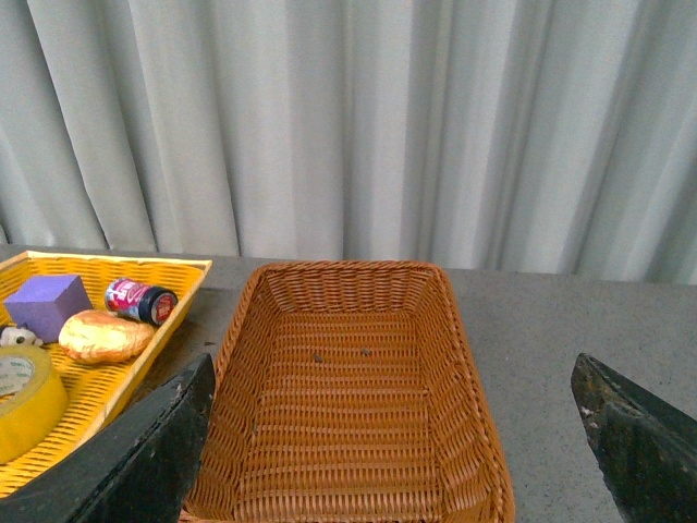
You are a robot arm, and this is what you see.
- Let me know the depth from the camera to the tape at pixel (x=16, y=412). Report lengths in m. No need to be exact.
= 0.37
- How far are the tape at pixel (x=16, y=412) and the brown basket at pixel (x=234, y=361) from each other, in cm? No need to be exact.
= 19
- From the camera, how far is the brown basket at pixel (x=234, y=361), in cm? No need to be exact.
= 42
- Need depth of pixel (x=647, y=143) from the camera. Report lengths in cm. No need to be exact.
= 59
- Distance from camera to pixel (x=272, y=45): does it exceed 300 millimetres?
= yes
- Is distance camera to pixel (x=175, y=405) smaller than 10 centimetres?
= yes
